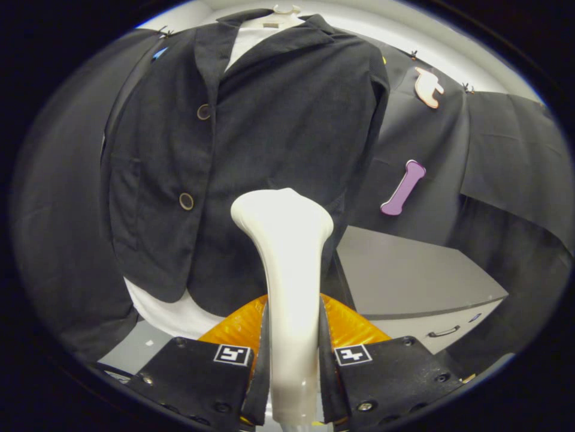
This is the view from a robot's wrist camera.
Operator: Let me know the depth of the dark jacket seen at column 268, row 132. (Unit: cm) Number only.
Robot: 19.5
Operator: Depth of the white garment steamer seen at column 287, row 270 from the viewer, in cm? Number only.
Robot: 12.6
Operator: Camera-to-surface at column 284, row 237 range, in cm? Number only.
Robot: 13.5
